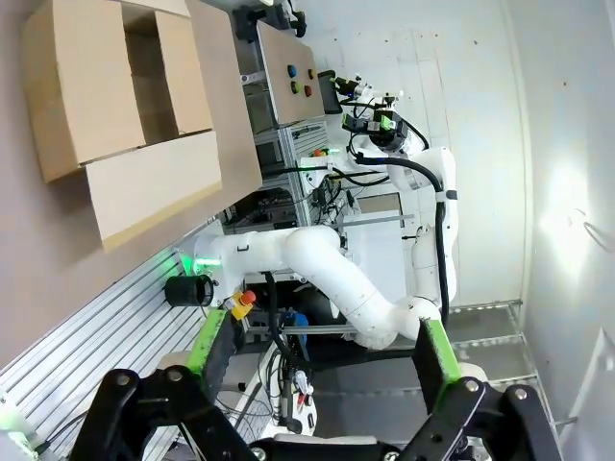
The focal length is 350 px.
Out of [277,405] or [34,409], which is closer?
[34,409]

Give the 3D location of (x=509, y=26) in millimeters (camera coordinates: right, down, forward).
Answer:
(1932, -2001, 2505)

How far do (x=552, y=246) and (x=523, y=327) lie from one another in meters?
1.20

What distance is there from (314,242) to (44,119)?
64.9 cm

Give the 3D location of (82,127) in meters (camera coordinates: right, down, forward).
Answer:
(-0.289, -0.138, 0.366)

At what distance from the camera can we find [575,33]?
1.50 meters

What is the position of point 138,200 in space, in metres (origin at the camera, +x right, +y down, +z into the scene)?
(-0.249, -0.052, 0.471)

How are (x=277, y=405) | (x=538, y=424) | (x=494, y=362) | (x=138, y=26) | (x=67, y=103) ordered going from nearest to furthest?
(x=538, y=424), (x=67, y=103), (x=138, y=26), (x=277, y=405), (x=494, y=362)

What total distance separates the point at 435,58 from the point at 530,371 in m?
3.13

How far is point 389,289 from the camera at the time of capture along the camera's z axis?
2020mm

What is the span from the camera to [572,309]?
2.14m

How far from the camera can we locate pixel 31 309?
35.9cm

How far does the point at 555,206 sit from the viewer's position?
7.930 ft

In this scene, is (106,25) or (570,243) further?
(570,243)

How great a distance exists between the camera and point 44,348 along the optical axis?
0.47m

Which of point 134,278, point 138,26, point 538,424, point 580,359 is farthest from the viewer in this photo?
point 580,359

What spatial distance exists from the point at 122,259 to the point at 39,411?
12.92 inches

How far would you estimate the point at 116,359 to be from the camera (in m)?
0.65

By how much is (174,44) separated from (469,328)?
3790mm

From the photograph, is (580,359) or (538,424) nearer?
(538,424)

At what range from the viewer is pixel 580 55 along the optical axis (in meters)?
1.52

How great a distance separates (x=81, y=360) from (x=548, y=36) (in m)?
3.19

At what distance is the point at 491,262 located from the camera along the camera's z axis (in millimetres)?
3434
